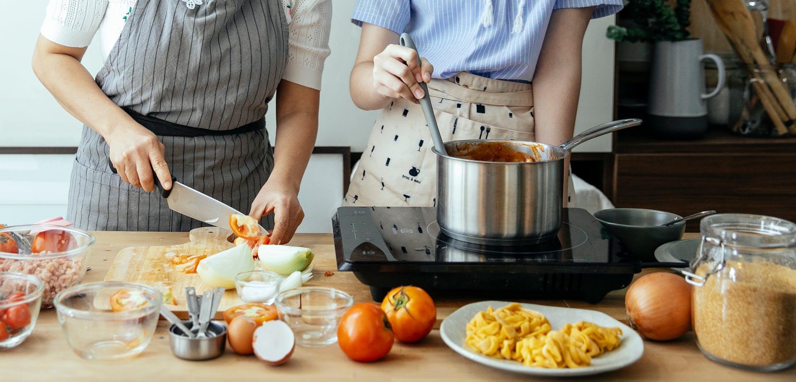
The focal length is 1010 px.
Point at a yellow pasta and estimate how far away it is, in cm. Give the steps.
Position in the image: (538, 337)
Opposite edges: (467, 330), (616, 347)
Size in the image = sqrt((616 - 467)^2 + (347 - 330)^2) = 150 px
Real size ≈ 17.5 cm
Depth = focal length * real size / size in the image = 1010 * 17.5 / 150 = 117.8 cm
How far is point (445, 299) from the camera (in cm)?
135.9
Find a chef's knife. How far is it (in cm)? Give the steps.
Position in the image: (193, 202)
Opposite edges: (107, 162), (265, 231)
Size in the image = sqrt((265 - 107)^2 + (231 - 162)^2) = 172 px
Real size ≈ 26.3 cm
Depth = focal length * real size / size in the image = 1010 * 26.3 / 172 = 154.4 cm
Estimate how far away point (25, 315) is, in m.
1.188
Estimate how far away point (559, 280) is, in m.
1.318
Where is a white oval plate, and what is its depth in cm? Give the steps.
Position in the image: (557, 321)
Opposite edges: (439, 330), (643, 349)
Size in the image = sqrt((643 - 439)^2 + (349 - 330)^2) = 205 px
Real size ≈ 24.2 cm
Depth = focal length * real size / size in the image = 1010 * 24.2 / 205 = 119.2 cm
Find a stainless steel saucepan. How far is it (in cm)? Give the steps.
Position in the image: (505, 190)
Opposite edges: (437, 216), (641, 122)
Size in the image = sqrt((641 - 437)^2 + (216 - 122)^2) = 225 px
Real size ≈ 29.6 cm
Depth = focal length * real size / size in the image = 1010 * 29.6 / 225 = 132.9 cm
